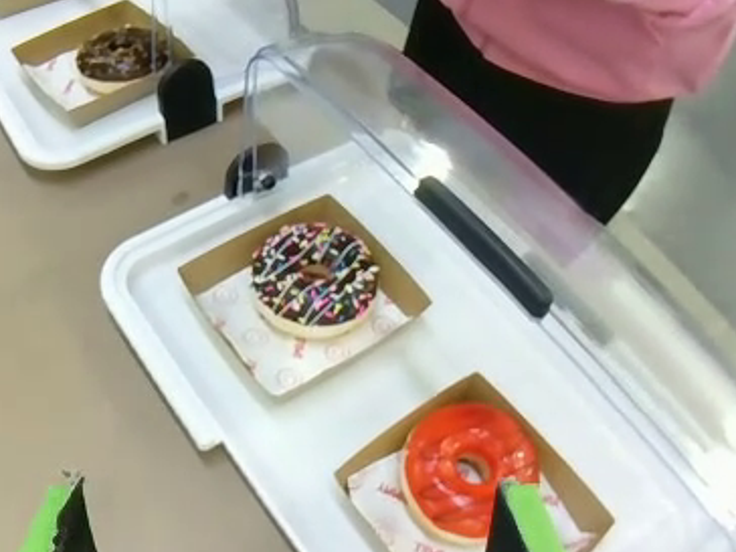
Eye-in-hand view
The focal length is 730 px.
Give me the direct distance from the spot at pixel (686, 114) to the red donut located at (468, 468). [millimetres] Answer: 2234
how far the spot at pixel (553, 490) from the spot at pixel (557, 451)
[millimetres] Answer: 28
What's the depth of the red donut located at (468, 468) in this frame in millimetres? Answer: 476
The spot at pixel (138, 92) to the spot at pixel (637, 296), how far in millimetres? Answer: 491
Tell me which of the spot at pixel (429, 482) and the spot at pixel (686, 114) is more distant from the lens. Answer: spot at pixel (686, 114)
